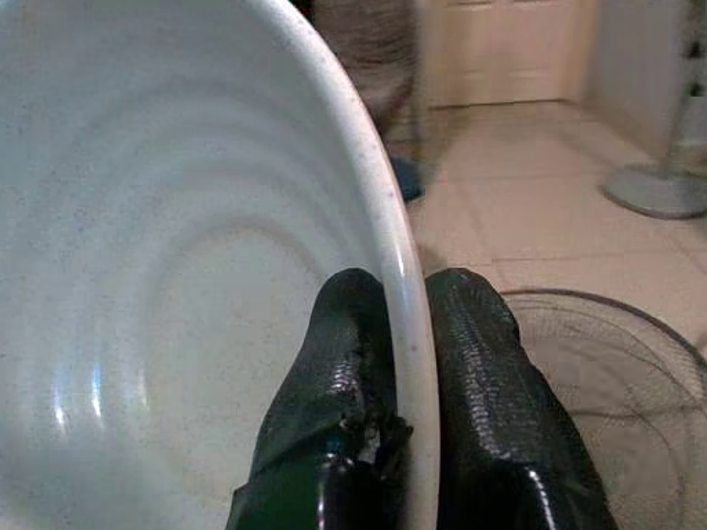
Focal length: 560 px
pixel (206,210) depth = 5.2 inches
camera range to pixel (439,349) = 2.8 inches
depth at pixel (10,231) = 5.7 inches
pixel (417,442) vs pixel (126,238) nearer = pixel (417,442)
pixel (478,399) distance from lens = 2.4 inches
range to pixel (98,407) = 5.8 inches
